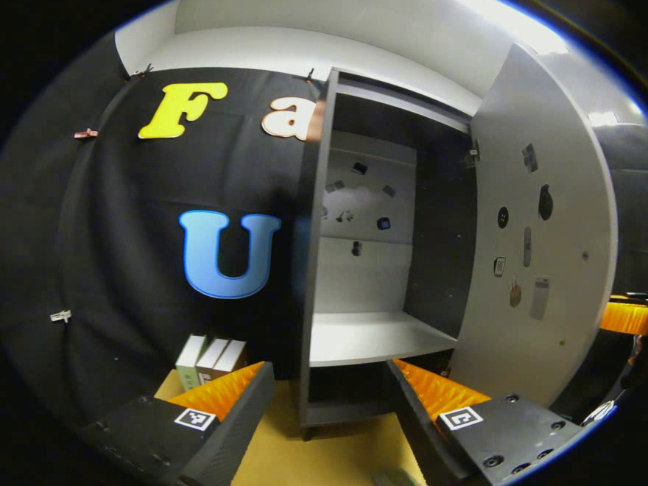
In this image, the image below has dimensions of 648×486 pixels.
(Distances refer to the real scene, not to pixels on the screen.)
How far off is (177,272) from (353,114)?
28.11 inches

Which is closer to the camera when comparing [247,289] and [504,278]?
[504,278]

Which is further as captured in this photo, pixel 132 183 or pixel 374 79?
pixel 132 183

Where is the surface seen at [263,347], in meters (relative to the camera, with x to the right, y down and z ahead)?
(-0.210, 0.408, 0.725)

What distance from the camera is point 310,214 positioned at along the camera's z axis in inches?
14.83

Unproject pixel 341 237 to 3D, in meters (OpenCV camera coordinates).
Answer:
(0.049, -0.018, 0.667)

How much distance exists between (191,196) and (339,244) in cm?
49.4

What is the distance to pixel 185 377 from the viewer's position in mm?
343

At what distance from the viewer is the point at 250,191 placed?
715 mm

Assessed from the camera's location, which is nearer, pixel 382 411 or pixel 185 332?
pixel 382 411

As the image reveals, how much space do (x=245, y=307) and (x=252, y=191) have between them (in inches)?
16.72

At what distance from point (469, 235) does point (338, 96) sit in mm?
447

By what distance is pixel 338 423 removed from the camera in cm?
35.8

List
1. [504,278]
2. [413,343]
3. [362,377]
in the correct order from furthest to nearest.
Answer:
[362,377]
[413,343]
[504,278]

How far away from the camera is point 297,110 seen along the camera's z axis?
0.768m

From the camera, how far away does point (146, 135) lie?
55.8 cm

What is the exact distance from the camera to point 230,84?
2.187ft

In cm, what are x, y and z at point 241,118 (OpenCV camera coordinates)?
(-29.2, -50.8, 69.5)

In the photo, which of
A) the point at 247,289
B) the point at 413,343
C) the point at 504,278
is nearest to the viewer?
the point at 504,278

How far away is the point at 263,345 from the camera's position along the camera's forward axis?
725 mm

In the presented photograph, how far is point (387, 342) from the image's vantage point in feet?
1.517

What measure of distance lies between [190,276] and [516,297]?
84.2 cm
